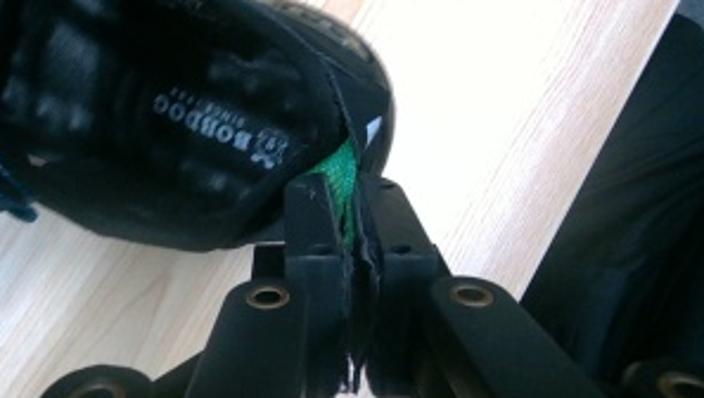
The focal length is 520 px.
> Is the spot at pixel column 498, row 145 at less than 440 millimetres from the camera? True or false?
True
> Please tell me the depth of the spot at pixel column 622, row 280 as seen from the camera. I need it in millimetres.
Measured from the camera, the spot at pixel column 622, row 280 is 281 millimetres away.
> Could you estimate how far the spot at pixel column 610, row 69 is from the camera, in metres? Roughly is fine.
Seen from the camera, the spot at pixel column 610, row 69 lies at a depth of 0.23 metres.
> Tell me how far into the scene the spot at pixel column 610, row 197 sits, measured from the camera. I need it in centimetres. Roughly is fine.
The range from the camera to the spot at pixel column 610, row 197 is 31 centimetres.
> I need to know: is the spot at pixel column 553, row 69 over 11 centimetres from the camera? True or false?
True
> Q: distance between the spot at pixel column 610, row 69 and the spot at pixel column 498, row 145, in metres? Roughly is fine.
The distance from the spot at pixel column 610, row 69 to the spot at pixel column 498, row 145 is 0.06 metres.
